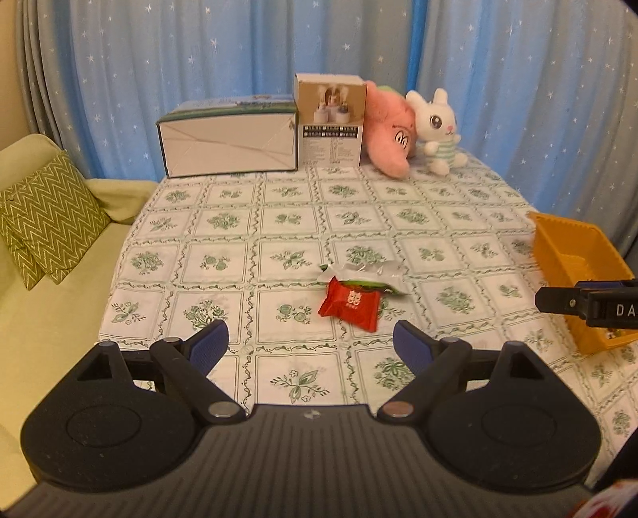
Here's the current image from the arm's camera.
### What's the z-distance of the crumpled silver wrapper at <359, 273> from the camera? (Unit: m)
0.345m

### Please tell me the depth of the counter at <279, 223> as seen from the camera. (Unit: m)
0.443m

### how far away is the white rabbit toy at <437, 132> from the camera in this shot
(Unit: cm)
54.5cm

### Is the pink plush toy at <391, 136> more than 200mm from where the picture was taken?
yep

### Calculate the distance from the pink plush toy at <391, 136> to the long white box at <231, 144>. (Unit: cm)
32.0cm

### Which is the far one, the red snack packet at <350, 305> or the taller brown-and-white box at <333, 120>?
the taller brown-and-white box

